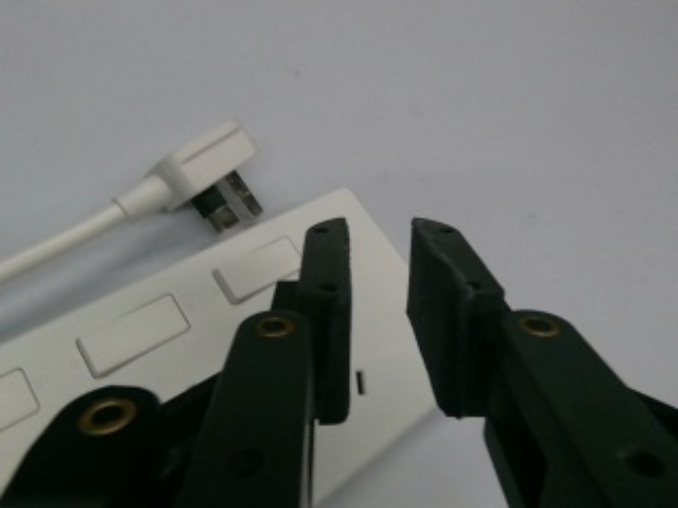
> Please compare the spot at pixel (x=486, y=257) and the white power strip at pixel (x=162, y=350) and say which is nearer to the camera. Tell me briefly.
Looks like the white power strip at pixel (x=162, y=350).
> What distance is the spot at pixel (x=221, y=60) from the camera at? Tell me briefly.
Somewhere near 22.7 centimetres.
> If I'm looking through this camera, how far away is the spot at pixel (x=316, y=60)? Tell me briefly.
The depth is 24.2 centimetres.
> Tell me which of the spot at pixel (x=166, y=51) and the spot at pixel (x=664, y=43) sits nearer to the lens. Tell me briefly.
The nearer one is the spot at pixel (x=166, y=51).
> In this picture, how far from the camera is the spot at pixel (x=45, y=24)? Tell me briefly.
21.2 centimetres or so.
> depth of the spot at pixel (x=581, y=204)
Tell me briefly.
Looks like 24.3 centimetres.
